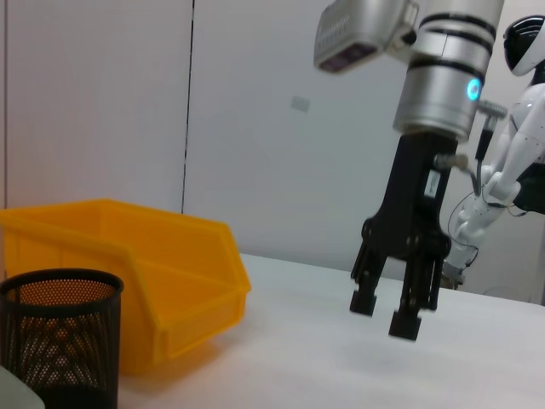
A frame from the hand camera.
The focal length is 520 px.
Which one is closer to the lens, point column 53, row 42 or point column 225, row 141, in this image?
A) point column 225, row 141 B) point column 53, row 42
B
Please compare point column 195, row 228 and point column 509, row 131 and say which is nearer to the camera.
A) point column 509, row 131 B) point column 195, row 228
B
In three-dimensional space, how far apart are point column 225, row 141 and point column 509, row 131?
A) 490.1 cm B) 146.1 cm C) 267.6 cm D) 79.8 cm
B
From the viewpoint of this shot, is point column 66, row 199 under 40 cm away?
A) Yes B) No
B
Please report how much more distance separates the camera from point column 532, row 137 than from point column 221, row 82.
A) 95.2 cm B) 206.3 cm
A
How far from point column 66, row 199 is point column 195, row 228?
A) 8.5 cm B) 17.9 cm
B
